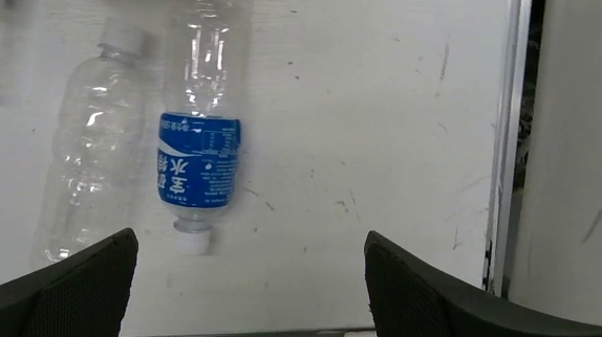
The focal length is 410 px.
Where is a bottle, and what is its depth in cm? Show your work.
Pixel: (209, 19)
Edges: (161, 116), (239, 123)
Span in the image = √((239 − 161)² + (123 − 116)²) = 78 px
Physical span ≈ 6.1 cm
Depth = focal length × physical span / span in the image = 410 × 6.1 / 78 = 32.1 cm
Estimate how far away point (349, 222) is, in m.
0.392
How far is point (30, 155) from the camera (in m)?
0.361
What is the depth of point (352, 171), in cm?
38.2
